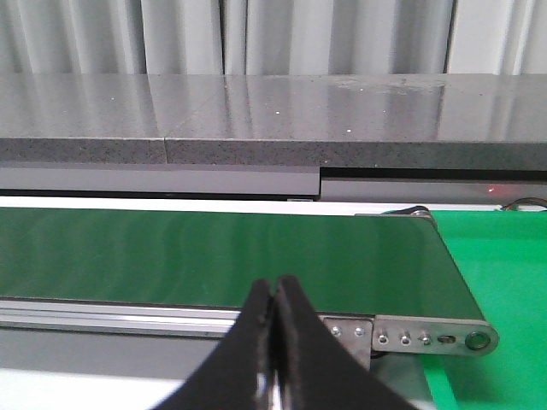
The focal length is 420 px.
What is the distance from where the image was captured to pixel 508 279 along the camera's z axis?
17.34 inches

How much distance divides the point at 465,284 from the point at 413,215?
11.3 cm

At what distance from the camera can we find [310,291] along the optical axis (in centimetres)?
31.9

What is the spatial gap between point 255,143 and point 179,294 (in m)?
0.314

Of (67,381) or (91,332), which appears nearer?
(67,381)

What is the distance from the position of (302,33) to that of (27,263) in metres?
1.000

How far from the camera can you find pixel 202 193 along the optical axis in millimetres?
648

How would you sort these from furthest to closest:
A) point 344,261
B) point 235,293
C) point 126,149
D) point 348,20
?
point 348,20 > point 126,149 > point 344,261 > point 235,293

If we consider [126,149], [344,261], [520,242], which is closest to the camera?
[344,261]

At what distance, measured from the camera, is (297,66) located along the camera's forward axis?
3.960 feet

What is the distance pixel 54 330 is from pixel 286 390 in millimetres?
353

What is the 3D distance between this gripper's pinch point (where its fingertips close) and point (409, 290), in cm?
22.9

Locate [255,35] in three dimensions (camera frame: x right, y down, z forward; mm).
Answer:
(-43, -433, 1147)

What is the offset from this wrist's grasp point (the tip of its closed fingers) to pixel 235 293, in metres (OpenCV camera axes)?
(-0.030, 0.042, 0.202)

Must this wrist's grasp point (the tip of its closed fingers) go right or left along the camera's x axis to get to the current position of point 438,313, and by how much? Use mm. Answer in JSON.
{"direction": "right", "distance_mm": 113}

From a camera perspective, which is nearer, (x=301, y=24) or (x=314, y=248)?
(x=314, y=248)

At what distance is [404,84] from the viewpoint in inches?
39.04

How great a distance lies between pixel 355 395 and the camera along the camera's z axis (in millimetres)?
63

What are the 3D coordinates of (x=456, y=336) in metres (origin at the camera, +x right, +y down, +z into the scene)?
(0.126, 0.095, 0.287)

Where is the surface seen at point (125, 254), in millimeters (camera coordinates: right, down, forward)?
(-127, 52, 369)

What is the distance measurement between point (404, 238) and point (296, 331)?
328mm

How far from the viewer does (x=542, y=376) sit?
32.6cm

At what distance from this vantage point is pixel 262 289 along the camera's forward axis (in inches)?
4.05

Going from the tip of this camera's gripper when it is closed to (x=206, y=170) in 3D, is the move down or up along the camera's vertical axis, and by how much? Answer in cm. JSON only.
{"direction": "up", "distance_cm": 6.9}

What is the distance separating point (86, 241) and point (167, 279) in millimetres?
108

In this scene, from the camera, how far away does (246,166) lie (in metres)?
0.620

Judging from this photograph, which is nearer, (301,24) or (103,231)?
(103,231)
